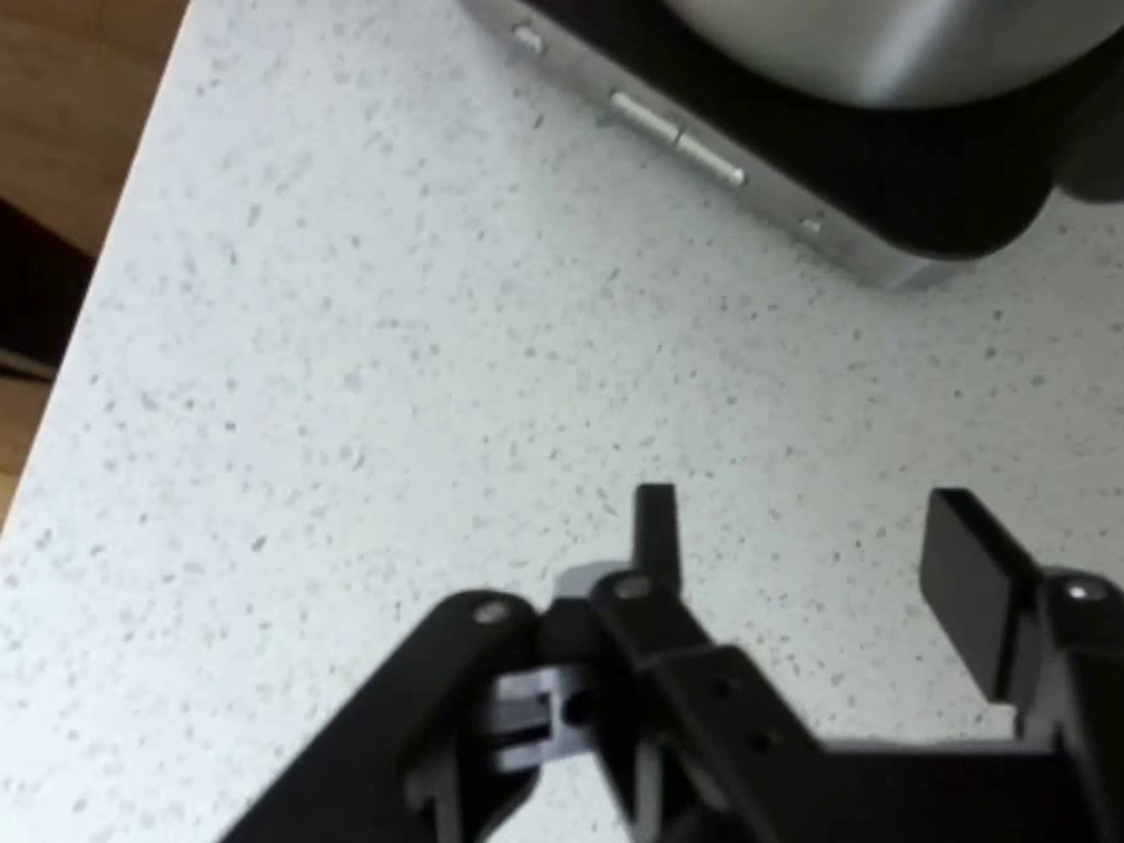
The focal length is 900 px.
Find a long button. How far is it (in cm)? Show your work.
Position in the image: (687, 146)
Edge pixels: (677, 138), (745, 182)
Size in the image = sqrt((745 - 677)^2 + (182 - 138)^2) = 81 px
Actual size ≈ 2.1 cm
Depth = focal length * actual size / size in the image = 900 * 2.1 / 81 = 23.3 cm
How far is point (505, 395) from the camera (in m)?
0.245
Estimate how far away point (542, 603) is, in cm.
24.2
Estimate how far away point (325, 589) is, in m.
0.235
